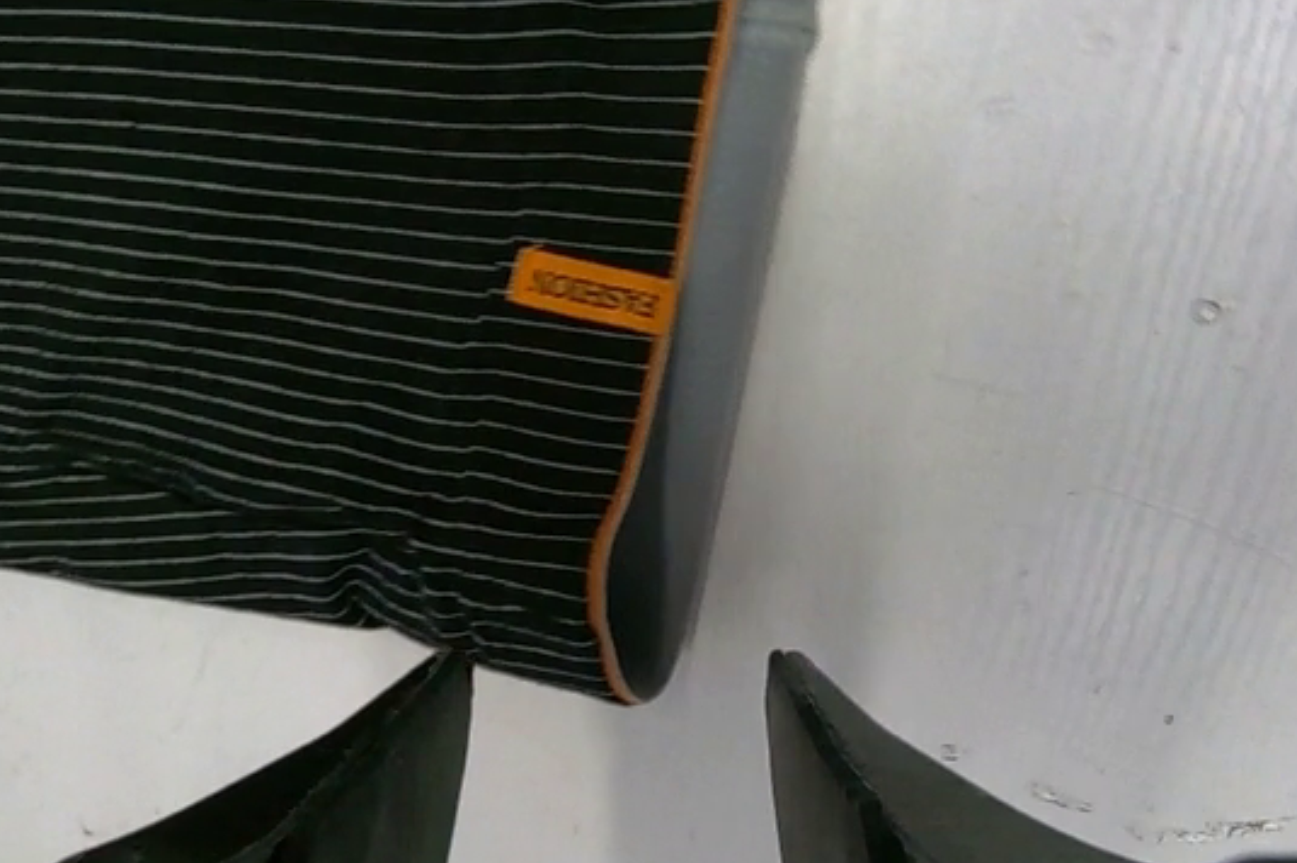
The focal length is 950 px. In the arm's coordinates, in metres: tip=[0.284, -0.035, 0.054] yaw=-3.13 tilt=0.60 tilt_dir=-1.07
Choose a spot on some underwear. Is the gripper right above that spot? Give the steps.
Underwear: at (250, 287)
Where the gripper would land: (694, 571)
Error right in the image: about -0.091 m
Error up in the image: about 0.051 m
Image right, in the arm's axes = (cos(yaw), sin(yaw)) = (cos(-3.13), sin(-3.13)) = (-1.000, -0.012)
Image up, in the arm's axes = (-sin(yaw), cos(yaw)) = (0.012, -1.000)
Move = error right * image right + error up * image up = -0.091 * (-1.000, -0.012) + 0.051 * (0.012, -1.000) = (0.092, -0.050) m
New position = tip + move = (0.284, -0.035) + (0.092, -0.050) = (0.376, -0.085) m
Length of the move = sqrt(0.092^2 + (-0.050)^2) = 0.105 m
Lined up (within 0.02 m)? 0.105 >= 0.02, so no
